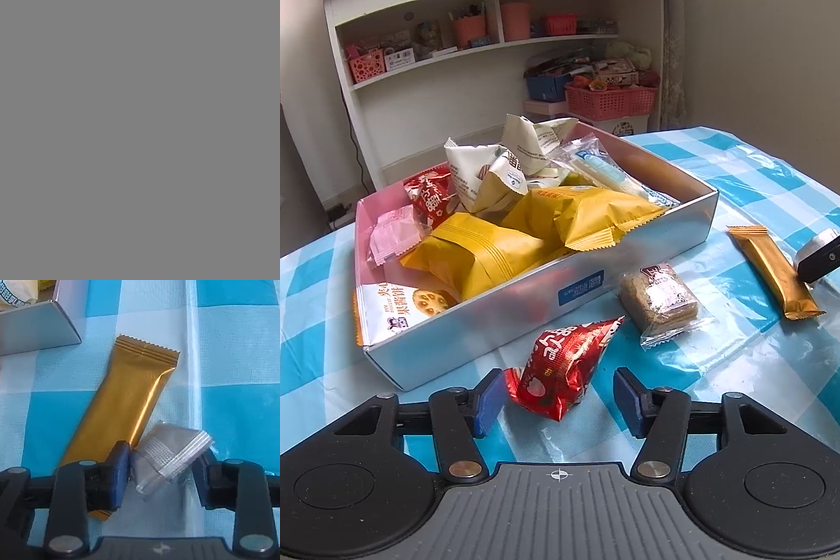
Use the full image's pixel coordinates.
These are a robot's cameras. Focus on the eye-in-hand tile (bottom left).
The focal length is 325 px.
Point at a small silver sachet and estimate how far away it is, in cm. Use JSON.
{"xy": [170, 455], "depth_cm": 12.9}
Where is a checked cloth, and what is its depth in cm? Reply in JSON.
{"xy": [250, 287], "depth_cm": 21.3}
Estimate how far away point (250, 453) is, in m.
0.167
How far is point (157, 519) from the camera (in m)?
0.159
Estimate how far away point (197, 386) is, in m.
0.188
